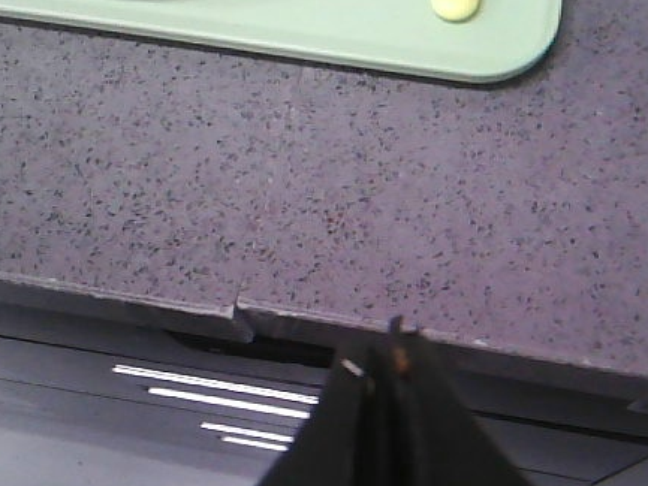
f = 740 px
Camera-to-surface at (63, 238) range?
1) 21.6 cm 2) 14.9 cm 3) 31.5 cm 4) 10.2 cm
3)
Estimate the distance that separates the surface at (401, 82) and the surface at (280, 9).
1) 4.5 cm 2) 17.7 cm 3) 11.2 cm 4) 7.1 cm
4)
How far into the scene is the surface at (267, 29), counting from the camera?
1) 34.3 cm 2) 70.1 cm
1)
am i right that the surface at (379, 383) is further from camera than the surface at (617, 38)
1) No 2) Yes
1)
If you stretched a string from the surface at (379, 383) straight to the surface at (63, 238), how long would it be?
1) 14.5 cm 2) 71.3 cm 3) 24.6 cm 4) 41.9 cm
3)
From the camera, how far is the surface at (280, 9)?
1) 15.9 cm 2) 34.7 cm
2)
